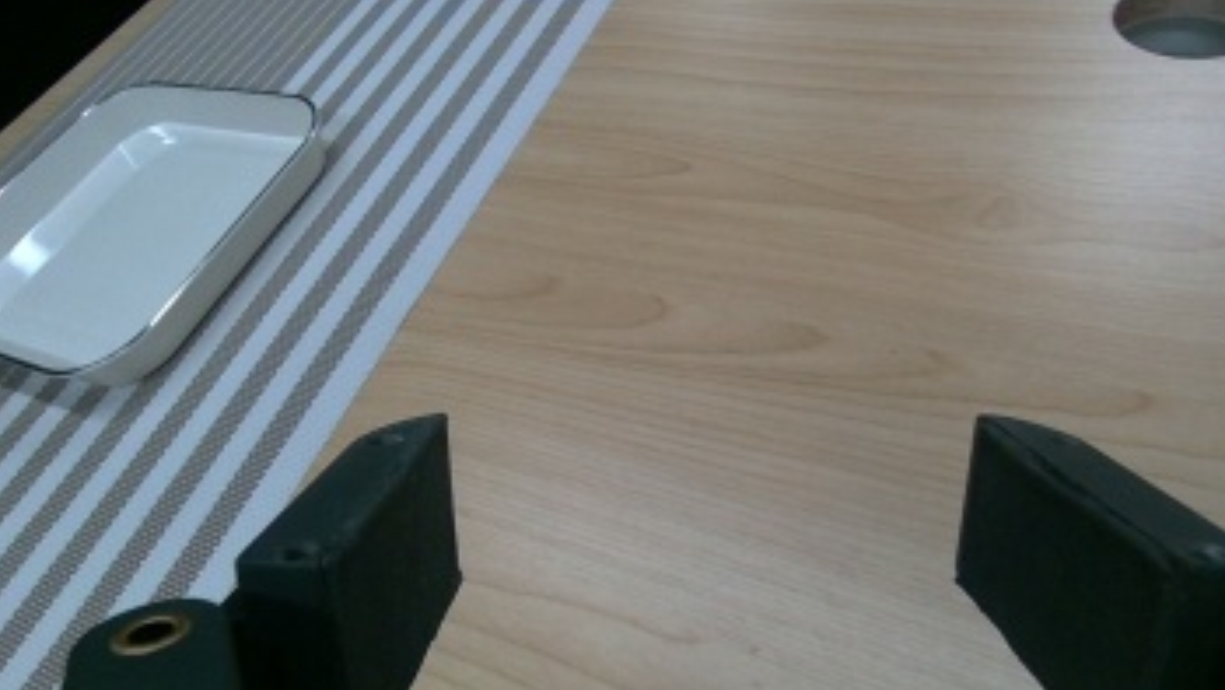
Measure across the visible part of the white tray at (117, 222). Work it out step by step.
Real size ~ 15.4 cm
Edges: (1, 353), (263, 91)
Size in the image = sqrt((263 - 1)**2 + (353 - 91)**2) = 371 px
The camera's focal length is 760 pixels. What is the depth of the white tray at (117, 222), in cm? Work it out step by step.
Distance from the camera = focal length * real size / size in the image = 760 * 15.4 / 371 = 31.5 cm
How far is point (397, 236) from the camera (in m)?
0.289
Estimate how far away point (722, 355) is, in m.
0.226
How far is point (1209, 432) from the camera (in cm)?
18.1
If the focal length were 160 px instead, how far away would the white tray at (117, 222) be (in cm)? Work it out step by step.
Distance from the camera = focal length * real size / size in the image = 160 * 15.4 / 371 = 6.6 cm
